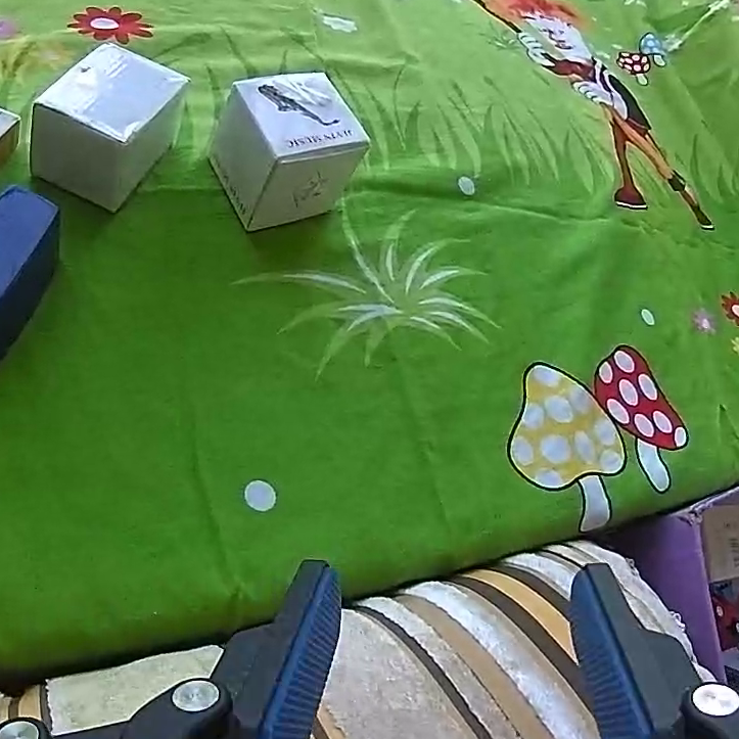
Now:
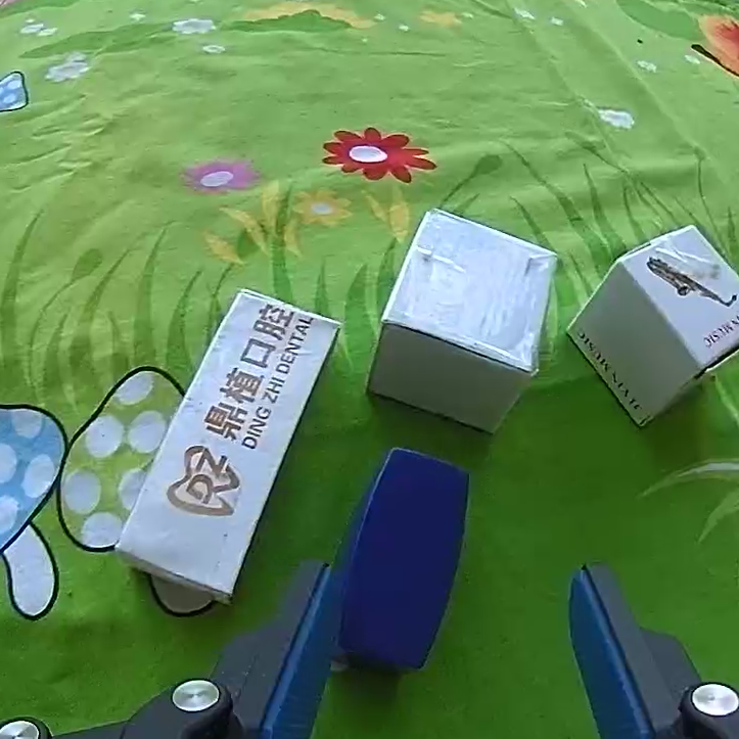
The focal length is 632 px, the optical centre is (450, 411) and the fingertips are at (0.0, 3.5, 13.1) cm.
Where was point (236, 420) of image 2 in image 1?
out of view
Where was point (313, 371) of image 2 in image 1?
out of view
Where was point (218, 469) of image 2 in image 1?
out of view
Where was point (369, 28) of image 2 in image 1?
out of view
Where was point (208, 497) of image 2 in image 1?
out of view
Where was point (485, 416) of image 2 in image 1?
[105, 194]
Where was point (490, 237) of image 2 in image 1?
[142, 63]
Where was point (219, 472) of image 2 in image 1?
out of view
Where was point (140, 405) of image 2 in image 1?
out of view
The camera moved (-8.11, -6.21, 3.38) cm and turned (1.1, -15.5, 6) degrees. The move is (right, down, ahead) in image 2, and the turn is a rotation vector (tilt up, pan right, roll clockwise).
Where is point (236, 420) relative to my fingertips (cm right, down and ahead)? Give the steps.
Same point in image 1: out of view, so can't triangulate
Estimated depth ≈ 15.0 cm
Right of the camera ≈ -5.3 cm
Down from the camera ≈ 0.2 cm
Offset = (right, down, depth) - fingertips = (-5.3, 0.2, 15.0) - (0.0, 3.5, 13.1) = (-5.3, -3.3, 1.9) cm
Would closing now pinch that exact spot? no
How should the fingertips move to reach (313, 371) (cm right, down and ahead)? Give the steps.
Same point in image 1: out of view, so can't triangulate
Estimated depth ≈ 16.2 cm
Right of the camera = (x - centre x) · depth / focal length = (313 - 450) · 16.2 / 632 = -3.5 cm
Down from the camera = (y - centre y) · depth / focal length = (371 - 411) · 16.2 / 632 = -1.0 cm
Offset = (right, down, depth) - fingertips = (-3.5, -1.0, 16.2) - (0.0, 3.5, 13.1) = (-3.5, -4.5, 3.1) cm
Would closing now pinch that exact spot? no
